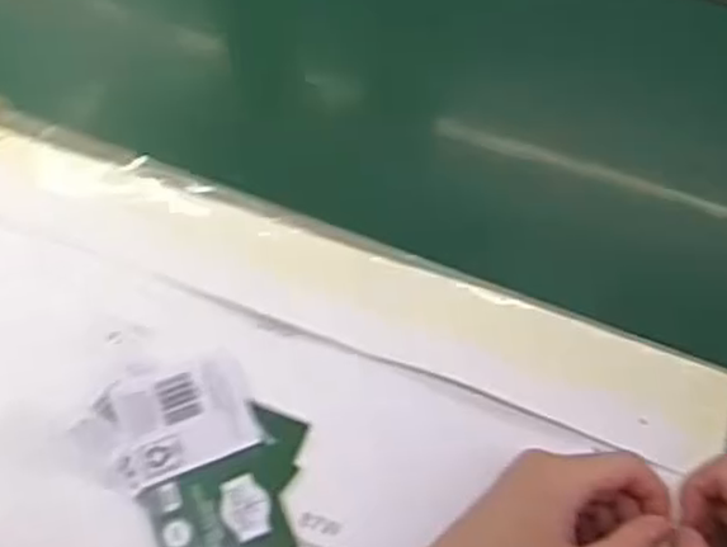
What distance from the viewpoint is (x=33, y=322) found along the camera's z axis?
569mm

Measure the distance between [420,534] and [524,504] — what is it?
0.08 metres

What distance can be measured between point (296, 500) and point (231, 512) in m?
0.04

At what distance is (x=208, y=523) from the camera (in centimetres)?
50.5

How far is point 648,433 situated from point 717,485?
9.3 centimetres

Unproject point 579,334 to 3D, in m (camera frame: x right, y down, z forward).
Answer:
(0.129, 0.036, 0.547)

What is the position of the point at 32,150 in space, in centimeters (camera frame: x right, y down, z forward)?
(-22.3, -8.3, 62.0)

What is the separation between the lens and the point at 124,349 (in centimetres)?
55.4

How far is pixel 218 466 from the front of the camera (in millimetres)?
520

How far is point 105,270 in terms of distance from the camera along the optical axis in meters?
0.58

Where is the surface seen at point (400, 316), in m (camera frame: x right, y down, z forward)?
(0.023, 0.027, 0.580)

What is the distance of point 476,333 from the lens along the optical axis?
566 millimetres

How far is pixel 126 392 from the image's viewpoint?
54.0 cm

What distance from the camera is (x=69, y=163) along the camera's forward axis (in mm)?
613

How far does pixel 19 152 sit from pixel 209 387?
0.22 meters

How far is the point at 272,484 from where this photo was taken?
0.52m
